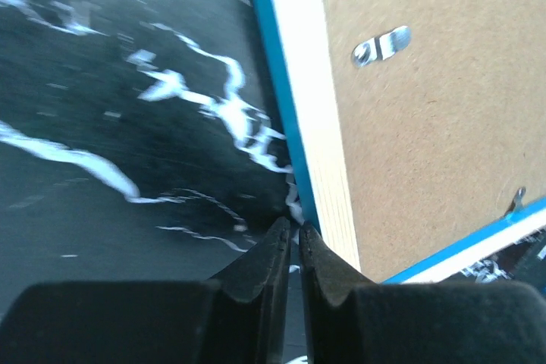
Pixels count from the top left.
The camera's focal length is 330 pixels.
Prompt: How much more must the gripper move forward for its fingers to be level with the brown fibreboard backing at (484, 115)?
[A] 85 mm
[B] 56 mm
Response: B

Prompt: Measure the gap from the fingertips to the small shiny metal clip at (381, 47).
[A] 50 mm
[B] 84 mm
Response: B

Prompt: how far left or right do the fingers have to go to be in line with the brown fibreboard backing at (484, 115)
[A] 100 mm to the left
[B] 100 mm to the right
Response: B

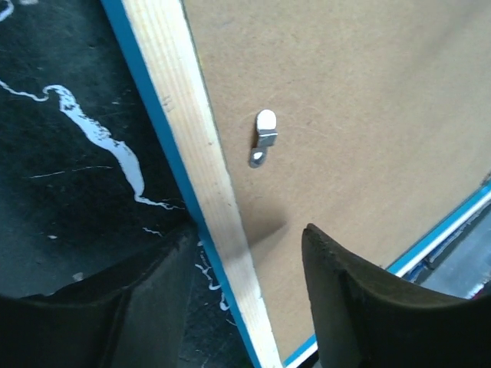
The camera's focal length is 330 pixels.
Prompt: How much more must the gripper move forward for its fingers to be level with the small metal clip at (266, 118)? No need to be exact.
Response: 21 mm

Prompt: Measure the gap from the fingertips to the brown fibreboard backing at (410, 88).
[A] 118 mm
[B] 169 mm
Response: A

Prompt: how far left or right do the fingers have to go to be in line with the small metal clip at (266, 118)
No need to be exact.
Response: 8 mm to the right

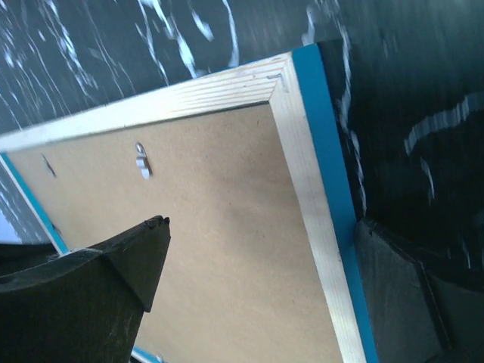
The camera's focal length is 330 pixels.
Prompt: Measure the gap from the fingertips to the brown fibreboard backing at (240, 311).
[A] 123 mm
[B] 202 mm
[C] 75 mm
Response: A

